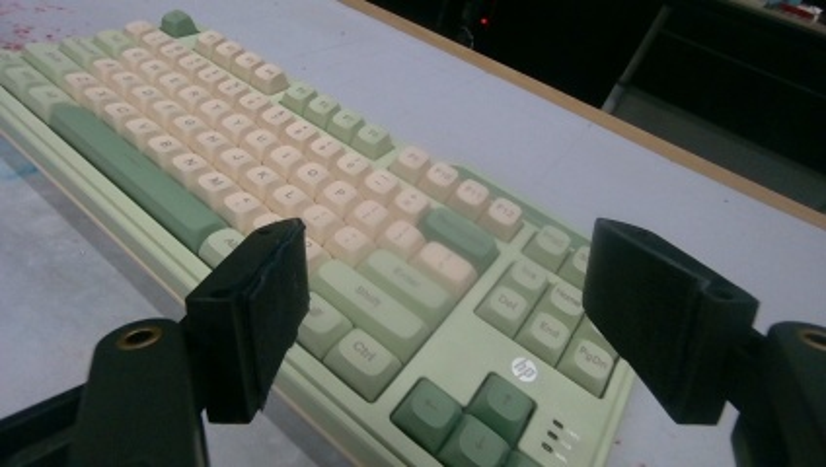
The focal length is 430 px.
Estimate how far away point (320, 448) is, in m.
0.149
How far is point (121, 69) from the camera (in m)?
0.245
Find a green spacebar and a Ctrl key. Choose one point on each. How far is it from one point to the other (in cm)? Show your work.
Green spacebar: at (180, 211), depth ≈ 17.8 cm
Ctrl key: at (359, 360), depth ≈ 14.6 cm
Gap across the image ≈ 9.6 cm
Depth gap = 17.8 − 14.6 = 3.2 cm
Total distance = √(gap across the image² + depth gap²) = √(9.6² + 3.2²) = 10.1 cm
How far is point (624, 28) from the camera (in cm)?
142.5
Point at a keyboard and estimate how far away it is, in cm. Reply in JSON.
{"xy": [454, 368], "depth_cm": 15.7}
